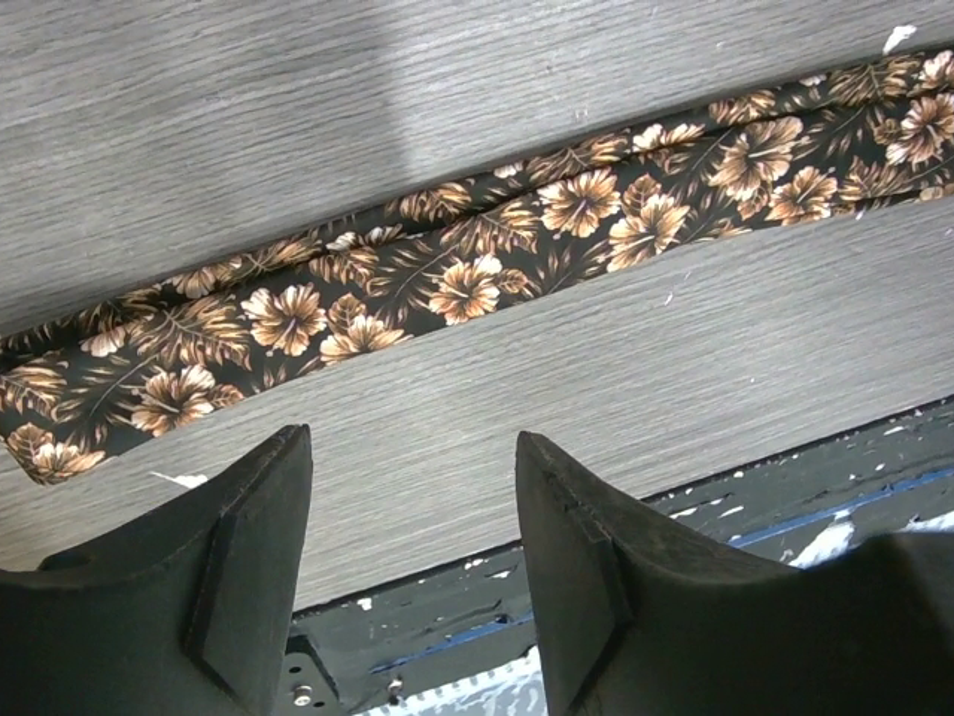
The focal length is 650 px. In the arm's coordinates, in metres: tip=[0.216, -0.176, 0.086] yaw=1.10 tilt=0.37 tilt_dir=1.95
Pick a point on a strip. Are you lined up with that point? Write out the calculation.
Strip: at (920, 126)
Going straight down, the gripper lands at: (363, 309)
Error right in the image ≈ 0.185 m
Error up in the image ≈ 0.046 m
Image right, in the arm's axes = (cos(yaw), sin(yaw)) = (cos(1.10), sin(1.10)) = (0.454, 0.891)
Image up, in the arm's axes = (-sin(yaw), cos(yaw)) = (-0.891, 0.454)
Move = error right × image right + error up × image up = 0.185 × (0.454, 0.891) + 0.046 × (-0.891, 0.454) = (0.043, 0.186) m
New position = tip + move = (0.216, -0.176) + (0.043, 0.186) = (0.259, 0.010) m
Length of the move = √(0.043² + 0.186²) = 0.191 m
Lined up (within 0.02 m)? 0.191 ≥ 0.02, so no
